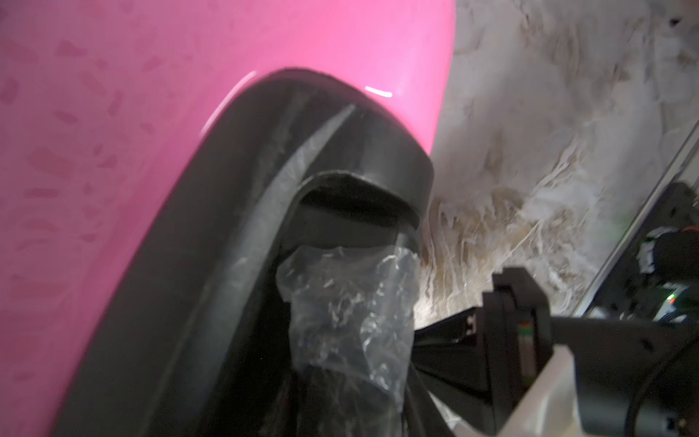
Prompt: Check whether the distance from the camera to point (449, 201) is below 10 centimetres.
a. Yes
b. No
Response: b

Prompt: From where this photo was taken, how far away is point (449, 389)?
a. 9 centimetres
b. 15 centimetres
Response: b

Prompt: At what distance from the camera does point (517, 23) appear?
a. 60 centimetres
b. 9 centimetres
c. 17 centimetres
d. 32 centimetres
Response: d

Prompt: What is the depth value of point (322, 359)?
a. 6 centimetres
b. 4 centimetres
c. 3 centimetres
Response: a

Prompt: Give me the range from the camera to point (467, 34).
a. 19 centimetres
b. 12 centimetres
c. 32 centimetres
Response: c

